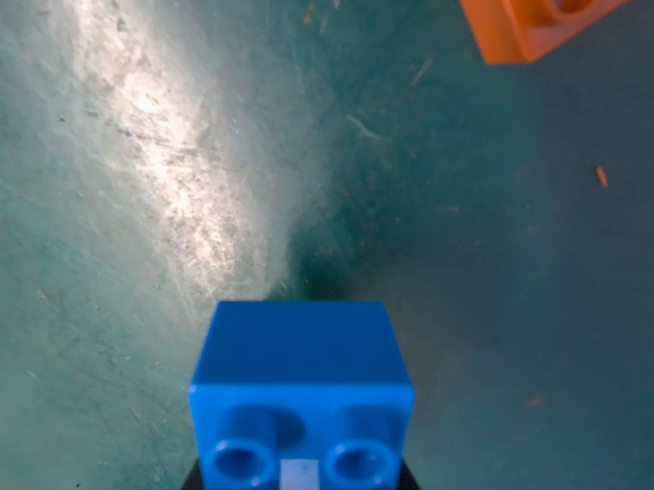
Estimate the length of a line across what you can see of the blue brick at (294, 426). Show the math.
Real span ≈ 4.0 cm
Edges: (194, 426), (407, 426)
Span in the image = 407 - 194 = 213 px
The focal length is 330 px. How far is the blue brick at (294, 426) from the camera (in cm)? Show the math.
Distance = focal length · real span / span in the image = 330 · 4.0 / 213 = 6.2 cm
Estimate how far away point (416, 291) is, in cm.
10.7
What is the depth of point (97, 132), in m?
0.10
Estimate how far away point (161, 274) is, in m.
0.11
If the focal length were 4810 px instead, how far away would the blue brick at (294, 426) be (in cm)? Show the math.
Distance = focal length · real span / span in the image = 4810 · 4.0 / 213 = 90.3 cm
